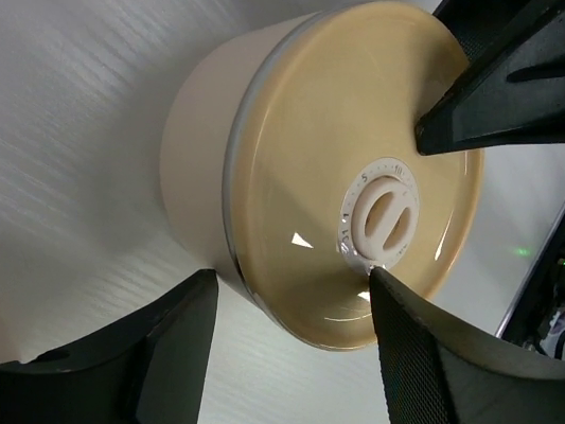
Camera-to-point (x=121, y=35) range?
=> 14 centimetres
Tell me how far into the scene point (x=356, y=22) sits, measured from the camera.
=> 12 centimetres
How far away from the viewer does point (x=365, y=409) sit?
=> 28 centimetres
Point (x=163, y=260) vs point (x=263, y=182): how much deeper into the scene is the first?
=> 6 centimetres
